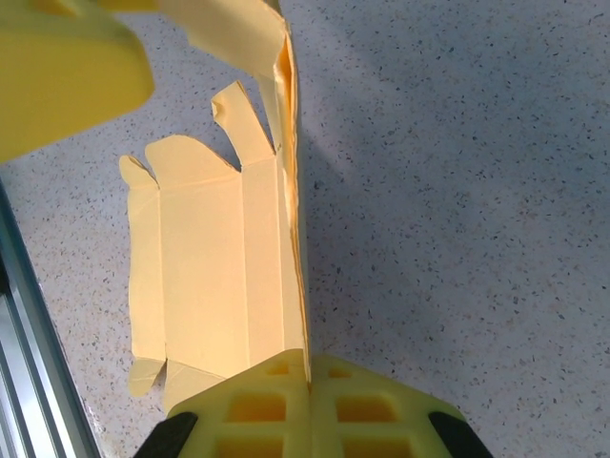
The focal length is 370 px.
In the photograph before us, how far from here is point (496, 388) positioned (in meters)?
0.244

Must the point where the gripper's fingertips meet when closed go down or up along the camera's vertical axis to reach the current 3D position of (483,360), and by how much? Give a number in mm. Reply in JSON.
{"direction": "down", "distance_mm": 51}

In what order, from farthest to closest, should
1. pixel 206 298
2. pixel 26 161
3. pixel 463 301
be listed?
pixel 26 161 > pixel 206 298 > pixel 463 301

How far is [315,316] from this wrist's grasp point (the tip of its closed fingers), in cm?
19.6

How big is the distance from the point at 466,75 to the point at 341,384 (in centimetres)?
29.4

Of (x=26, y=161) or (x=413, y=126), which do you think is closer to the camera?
(x=413, y=126)

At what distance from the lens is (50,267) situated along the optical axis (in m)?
0.369

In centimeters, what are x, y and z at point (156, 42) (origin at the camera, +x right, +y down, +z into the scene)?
(-16.0, -20.3, 39.5)

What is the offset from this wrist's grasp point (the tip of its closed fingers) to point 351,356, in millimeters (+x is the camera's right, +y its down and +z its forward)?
(31, 56, 181)

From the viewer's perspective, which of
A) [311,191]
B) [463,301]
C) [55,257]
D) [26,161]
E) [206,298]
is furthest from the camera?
[26,161]

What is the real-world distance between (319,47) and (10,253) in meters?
0.379

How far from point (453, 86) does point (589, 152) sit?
10.7 centimetres

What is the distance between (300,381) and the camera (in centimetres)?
7.5

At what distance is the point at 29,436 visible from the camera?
0.336 meters

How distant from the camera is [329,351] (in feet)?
0.914

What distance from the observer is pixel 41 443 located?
331mm

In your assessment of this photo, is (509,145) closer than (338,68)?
Yes

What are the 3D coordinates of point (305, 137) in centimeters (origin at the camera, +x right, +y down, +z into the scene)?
(-0.1, -8.2, 32.1)

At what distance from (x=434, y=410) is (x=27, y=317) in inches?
16.87

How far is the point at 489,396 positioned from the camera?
244mm

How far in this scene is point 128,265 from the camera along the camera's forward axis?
0.345 meters

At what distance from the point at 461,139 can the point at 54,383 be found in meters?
0.413

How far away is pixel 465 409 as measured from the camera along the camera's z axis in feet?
0.808

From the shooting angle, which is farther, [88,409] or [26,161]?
[26,161]

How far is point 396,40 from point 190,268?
25.7 cm

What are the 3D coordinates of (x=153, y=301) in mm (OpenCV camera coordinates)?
(-128, 57, 312)

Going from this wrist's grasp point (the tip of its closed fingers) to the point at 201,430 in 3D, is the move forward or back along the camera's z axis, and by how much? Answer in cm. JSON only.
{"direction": "back", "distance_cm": 3.4}
